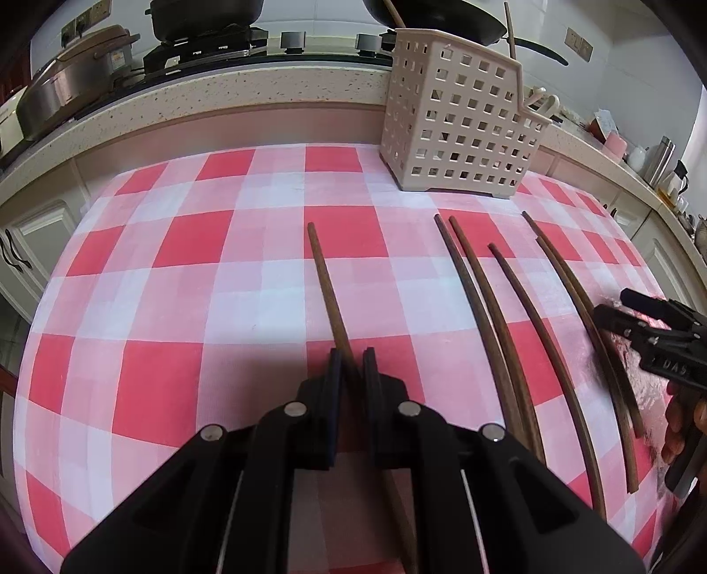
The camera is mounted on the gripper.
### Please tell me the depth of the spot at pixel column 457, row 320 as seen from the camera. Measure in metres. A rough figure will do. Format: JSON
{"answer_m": 0.15}

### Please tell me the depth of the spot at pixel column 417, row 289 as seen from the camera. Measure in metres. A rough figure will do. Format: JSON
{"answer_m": 0.17}

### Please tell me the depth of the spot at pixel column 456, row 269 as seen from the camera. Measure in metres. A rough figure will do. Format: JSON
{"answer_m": 0.18}

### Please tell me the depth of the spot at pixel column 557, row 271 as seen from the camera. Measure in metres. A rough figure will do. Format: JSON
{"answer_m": 0.20}

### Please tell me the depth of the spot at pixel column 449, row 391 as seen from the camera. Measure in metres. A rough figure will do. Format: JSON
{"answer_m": 0.13}

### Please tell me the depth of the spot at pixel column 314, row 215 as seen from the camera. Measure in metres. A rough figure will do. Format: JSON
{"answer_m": 0.20}

